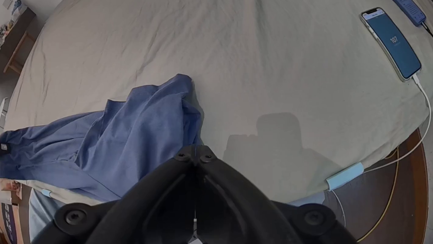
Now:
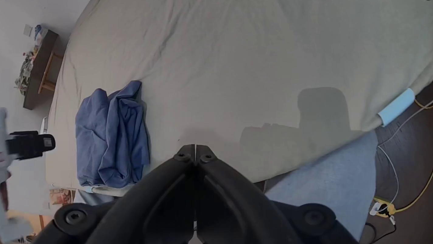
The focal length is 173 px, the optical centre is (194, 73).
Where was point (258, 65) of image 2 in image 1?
[229, 119]
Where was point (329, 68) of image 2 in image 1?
[292, 135]
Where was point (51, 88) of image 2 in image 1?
[17, 71]
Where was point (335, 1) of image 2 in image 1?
[314, 71]
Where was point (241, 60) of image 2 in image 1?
[214, 109]
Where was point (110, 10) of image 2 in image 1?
[93, 8]
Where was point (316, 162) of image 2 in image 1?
hidden
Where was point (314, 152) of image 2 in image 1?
hidden
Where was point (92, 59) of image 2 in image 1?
[65, 56]
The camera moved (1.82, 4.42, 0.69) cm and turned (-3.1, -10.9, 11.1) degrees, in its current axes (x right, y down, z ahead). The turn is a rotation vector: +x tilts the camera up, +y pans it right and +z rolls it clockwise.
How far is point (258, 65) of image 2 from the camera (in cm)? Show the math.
In image 1: (229, 119)
Lens distortion: small
Without the rotation = (229, 119) rotated by (3.1, 10.9, -11.1) degrees = (272, 101)
Disparity in y = 101 − 65 = 36 px
Pixels from centre = 101 − 73 = 28 px
Depth = (focal length × move down − pixels from centre × move ahead) ÷ disparity = (173 × 4.42 − 28 × 0.69) ÷ 36 = (764.66 − 19.32) ÷ 36 = 745.34 ÷ 36 = 20.7 cm
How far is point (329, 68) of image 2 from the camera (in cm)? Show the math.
In image 1: (292, 135)
Lens distortion: too large to triangulate
Depth by eye ≈ 15.0 cm
